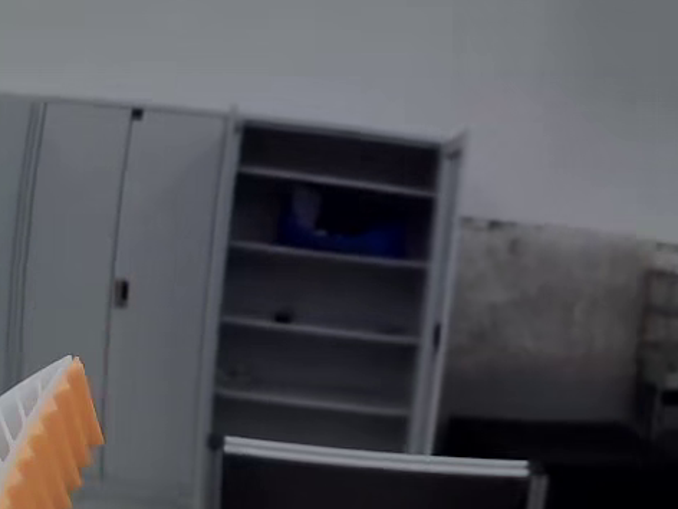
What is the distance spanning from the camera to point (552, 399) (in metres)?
4.240

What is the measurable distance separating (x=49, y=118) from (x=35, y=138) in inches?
4.80

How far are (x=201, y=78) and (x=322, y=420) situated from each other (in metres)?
1.847

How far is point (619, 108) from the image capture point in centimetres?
423.9

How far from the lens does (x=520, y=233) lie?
166.12 inches

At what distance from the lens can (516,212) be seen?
13.779ft

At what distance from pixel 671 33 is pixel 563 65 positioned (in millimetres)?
793

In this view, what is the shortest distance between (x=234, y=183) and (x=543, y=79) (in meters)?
1.778

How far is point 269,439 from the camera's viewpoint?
3.908 meters

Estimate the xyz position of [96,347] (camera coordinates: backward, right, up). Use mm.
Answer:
(-3576, -1161, -438)

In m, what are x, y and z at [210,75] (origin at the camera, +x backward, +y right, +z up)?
(-3.949, -0.674, 0.918)

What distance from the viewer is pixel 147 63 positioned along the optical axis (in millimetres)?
3900

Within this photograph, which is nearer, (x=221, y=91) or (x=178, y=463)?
(x=178, y=463)

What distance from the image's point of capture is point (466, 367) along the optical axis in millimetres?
4210

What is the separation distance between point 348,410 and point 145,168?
1.550 m

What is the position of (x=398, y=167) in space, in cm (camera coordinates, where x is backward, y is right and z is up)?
(-387.1, 29.0, 42.6)

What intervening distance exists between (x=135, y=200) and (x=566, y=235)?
2.311 meters

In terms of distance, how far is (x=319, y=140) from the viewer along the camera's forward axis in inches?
151.90

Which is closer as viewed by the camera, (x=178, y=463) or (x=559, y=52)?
(x=178, y=463)

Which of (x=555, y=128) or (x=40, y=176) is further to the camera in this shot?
(x=555, y=128)

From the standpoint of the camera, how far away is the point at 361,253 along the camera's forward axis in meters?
3.738
